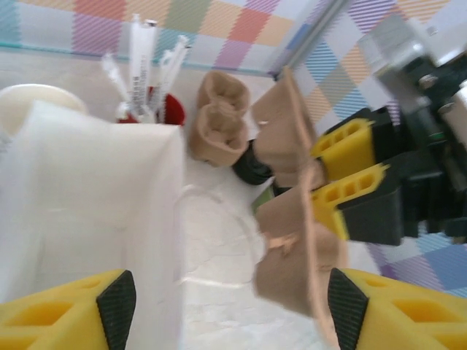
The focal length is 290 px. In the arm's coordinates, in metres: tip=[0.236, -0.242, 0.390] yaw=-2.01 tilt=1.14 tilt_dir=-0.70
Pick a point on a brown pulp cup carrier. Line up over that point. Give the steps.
Brown pulp cup carrier: at (292, 219)
Spot straight below the gripper: below the image
Error right in the image ≈ 0.056 m
Error up in the image ≈ 0.050 m
Image right, in the arm's axes = (cos(yaw), sin(yaw)) = (cos(-2.01), sin(-2.01)) = (-0.425, -0.905)
Image up, in the arm's axes = (-sin(yaw), cos(yaw)) = (0.905, -0.425)
Move = error right × image right + error up × image up = 0.056 × (-0.425, -0.905) + 0.050 × (0.905, -0.425) = (0.021, -0.072) m
New position = tip + move = (0.236, -0.242) + (0.021, -0.072) = (0.257, -0.314) m
Length of the move = √(0.021² + (-0.072)²) = 0.075 m
Lined up already (within 0.02 m)? 0.075 ≥ 0.02, so no
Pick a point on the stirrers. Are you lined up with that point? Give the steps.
Stirrers: at (146, 65)
Spot straight below the gripper: below the image
Error right in the image ≈ -0.032 m
Error up in the image ≈ 0.378 m
Image right, in the arm's axes = (cos(yaw), sin(yaw)) = (cos(-2.01), sin(-2.01)) = (-0.425, -0.905)
Image up, in the arm's axes = (-sin(yaw), cos(yaw)) = (0.905, -0.425)
Move = error right × image right + error up × image up = -0.032 × (-0.425, -0.905) + 0.378 × (0.905, -0.425) = (0.356, -0.132) m
New position = tip + move = (0.236, -0.242) + (0.356, -0.132) = (0.592, -0.374) m
Length of the move = √(0.356² + (-0.132)²) = 0.380 m
Lined up (within 0.02 m)? 0.380 ≥ 0.02, so no
